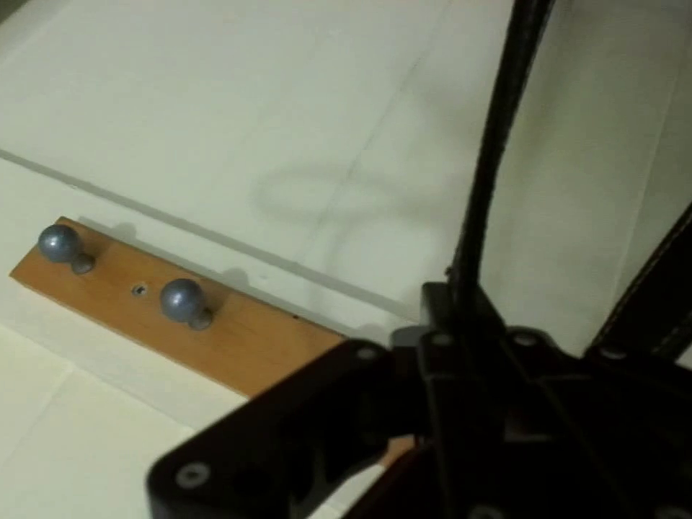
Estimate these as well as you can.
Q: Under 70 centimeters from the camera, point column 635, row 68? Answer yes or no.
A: Yes
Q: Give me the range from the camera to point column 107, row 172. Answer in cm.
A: 36.1
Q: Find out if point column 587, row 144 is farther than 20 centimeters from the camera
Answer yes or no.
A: Yes
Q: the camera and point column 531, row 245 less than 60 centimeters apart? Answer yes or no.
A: Yes
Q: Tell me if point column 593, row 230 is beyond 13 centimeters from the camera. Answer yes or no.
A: Yes
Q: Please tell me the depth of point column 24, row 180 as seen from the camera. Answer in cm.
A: 34.5
